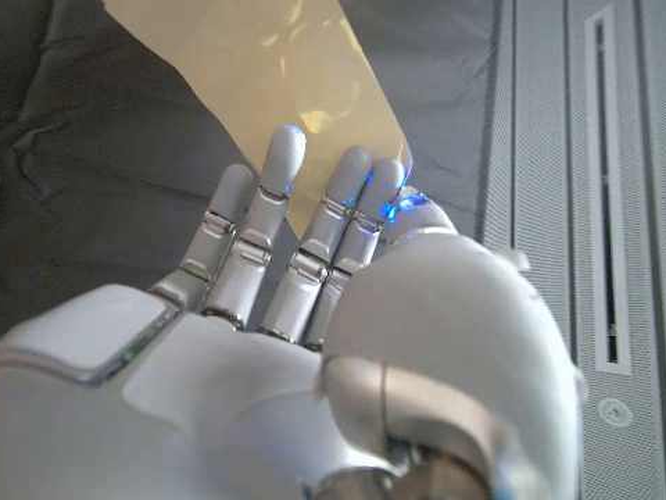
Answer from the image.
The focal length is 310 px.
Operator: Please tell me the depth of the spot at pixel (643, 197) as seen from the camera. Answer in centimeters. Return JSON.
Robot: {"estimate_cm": 112.9}
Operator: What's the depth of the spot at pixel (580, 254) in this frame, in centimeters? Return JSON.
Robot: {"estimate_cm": 121.2}
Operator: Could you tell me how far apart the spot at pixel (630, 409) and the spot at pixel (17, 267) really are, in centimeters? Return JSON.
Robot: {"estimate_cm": 146.3}
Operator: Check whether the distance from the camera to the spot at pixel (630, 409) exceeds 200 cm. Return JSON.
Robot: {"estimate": false}
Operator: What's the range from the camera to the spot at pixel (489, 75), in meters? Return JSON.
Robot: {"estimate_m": 0.743}
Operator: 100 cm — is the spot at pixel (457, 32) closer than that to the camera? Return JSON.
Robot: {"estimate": true}
